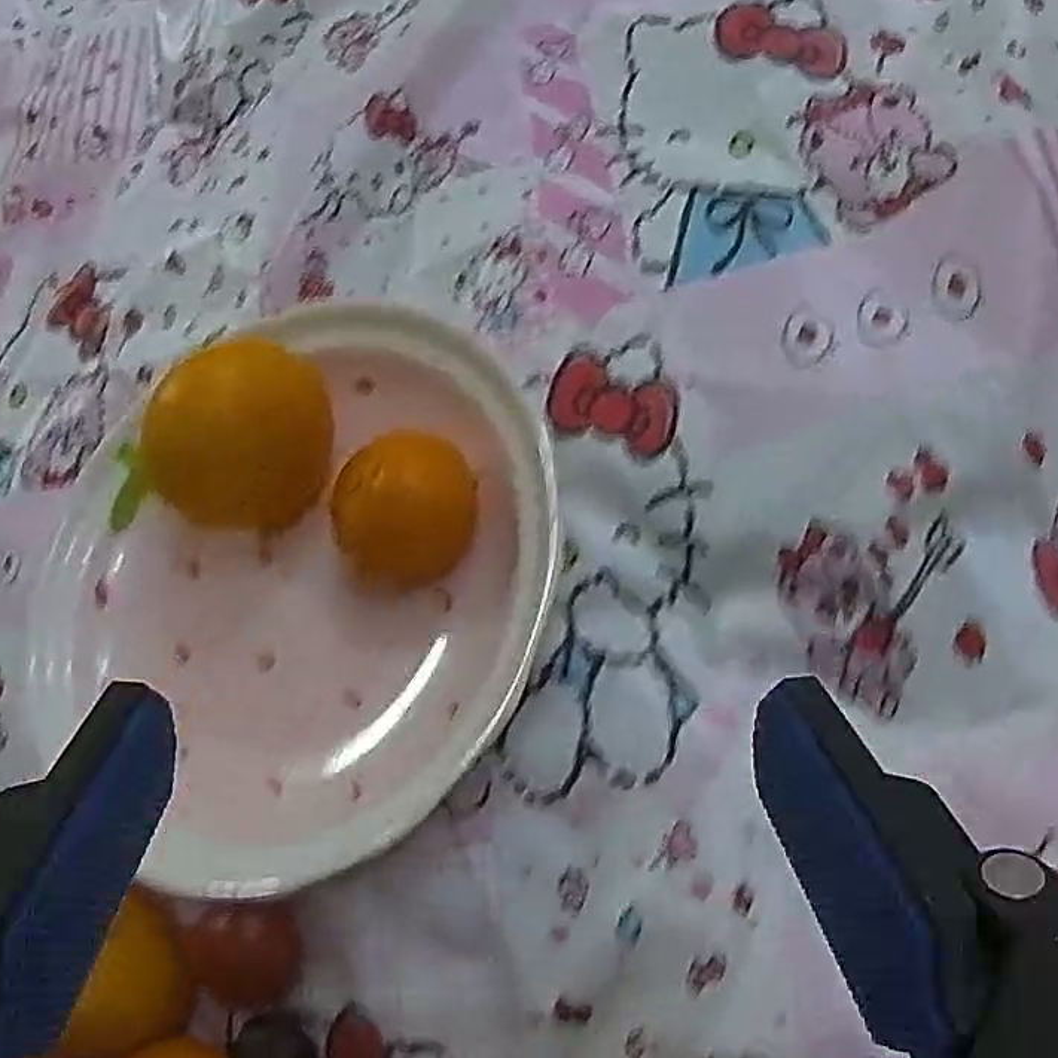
Which way does the plate at x=331, y=701 travel if it's shoved outward, away from the photo's middle, left or right?

Left.

Which way, left or right, should the robot turn its wrist to bring the plate at x=331, y=701 to the middle of the picture?

Left.

